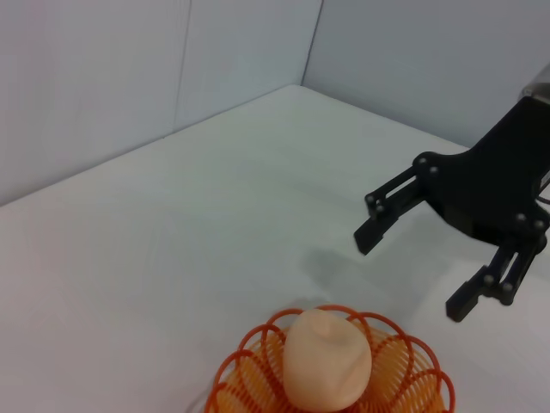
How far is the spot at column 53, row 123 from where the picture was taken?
Roughly 18.6 inches

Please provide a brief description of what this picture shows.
A black robotic gripper is positioned above a white surface, near an orange basket that holds a pale, rounded object.

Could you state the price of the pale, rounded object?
Its price cannot be determined from the photo.

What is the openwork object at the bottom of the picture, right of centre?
An orange basket

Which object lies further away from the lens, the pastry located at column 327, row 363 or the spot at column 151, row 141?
The spot at column 151, row 141

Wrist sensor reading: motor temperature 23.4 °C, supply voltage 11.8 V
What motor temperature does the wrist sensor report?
23.4 °C

